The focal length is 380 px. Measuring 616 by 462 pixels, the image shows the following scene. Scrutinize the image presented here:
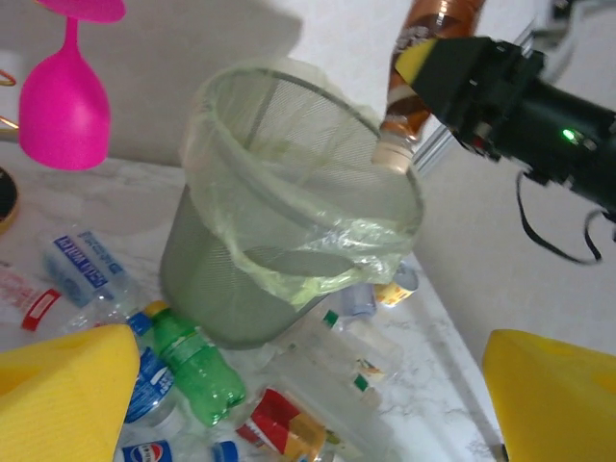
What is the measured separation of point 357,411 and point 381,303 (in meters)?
0.265

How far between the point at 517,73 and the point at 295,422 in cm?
40.0

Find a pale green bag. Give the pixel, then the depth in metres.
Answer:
(318, 241), 0.300 metres

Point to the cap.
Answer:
(393, 154)

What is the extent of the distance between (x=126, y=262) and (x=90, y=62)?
279 millimetres

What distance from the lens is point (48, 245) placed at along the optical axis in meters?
0.421

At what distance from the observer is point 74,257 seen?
1.385 feet

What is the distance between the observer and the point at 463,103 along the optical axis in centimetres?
26.2

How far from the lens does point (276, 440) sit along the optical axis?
0.414 metres

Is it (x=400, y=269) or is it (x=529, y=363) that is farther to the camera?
(x=400, y=269)

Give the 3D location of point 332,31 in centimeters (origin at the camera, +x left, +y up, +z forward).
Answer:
(-4.1, 31.5, 59.5)

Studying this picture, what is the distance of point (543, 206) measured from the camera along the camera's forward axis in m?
0.728

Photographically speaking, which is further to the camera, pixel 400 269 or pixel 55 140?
pixel 400 269

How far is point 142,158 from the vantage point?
66.9cm

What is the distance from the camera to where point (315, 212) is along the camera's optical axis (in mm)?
291

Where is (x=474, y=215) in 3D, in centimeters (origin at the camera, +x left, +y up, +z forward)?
(-37.8, 3.2, 84.4)

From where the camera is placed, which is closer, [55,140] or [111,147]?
[55,140]

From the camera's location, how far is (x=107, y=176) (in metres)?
0.587

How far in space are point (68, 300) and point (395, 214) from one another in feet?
1.234
